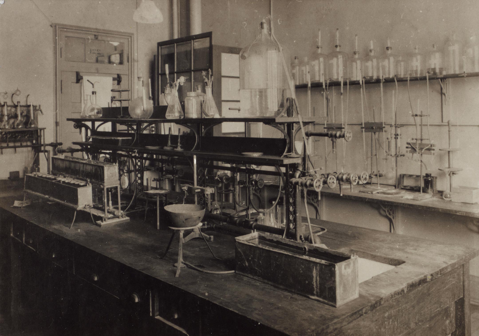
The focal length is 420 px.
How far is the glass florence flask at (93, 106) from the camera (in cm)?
377.0
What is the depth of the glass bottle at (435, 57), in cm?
393.4
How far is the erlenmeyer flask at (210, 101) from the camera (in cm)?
289.8
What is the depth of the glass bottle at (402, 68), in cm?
424.2
